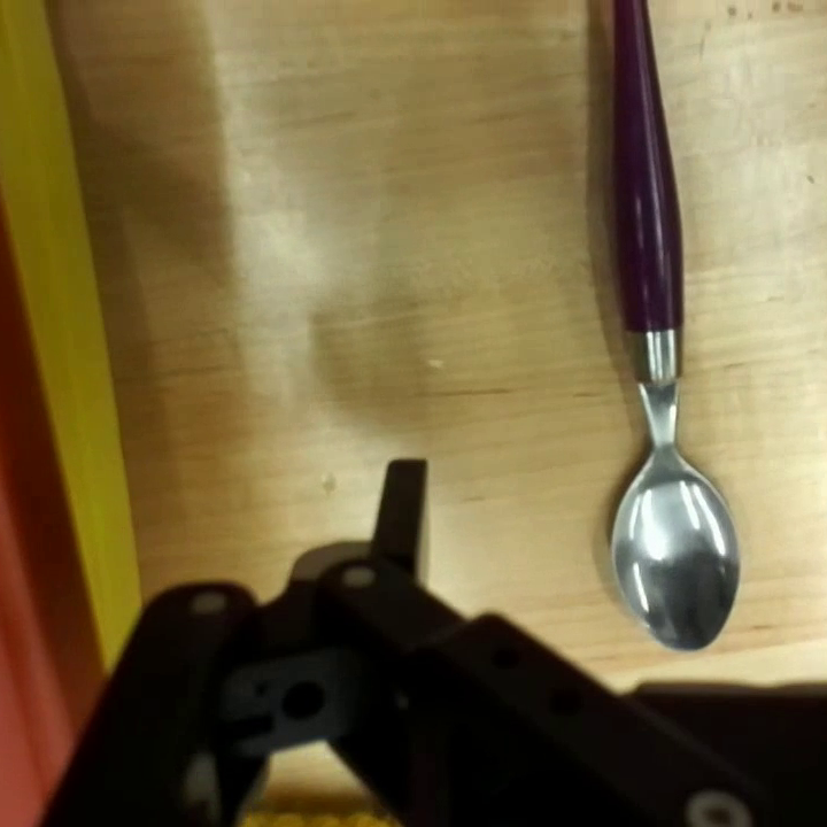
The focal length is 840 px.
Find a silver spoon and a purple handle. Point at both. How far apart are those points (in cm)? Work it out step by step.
Silver spoon: at (674, 543), depth ≈ 21.0 cm
Purple handle: at (649, 225), depth ≈ 17.8 cm
Difference across the image ≈ 7.3 cm
Depth difference = 21.0 - 17.8 = 3.2 cm
Straight-line distance = √(difference across the image² + depth difference²) = √(7.3² + 3.2²) = 8.0 cm
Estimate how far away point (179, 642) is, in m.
0.100
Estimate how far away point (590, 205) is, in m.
0.186
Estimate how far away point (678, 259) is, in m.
0.182
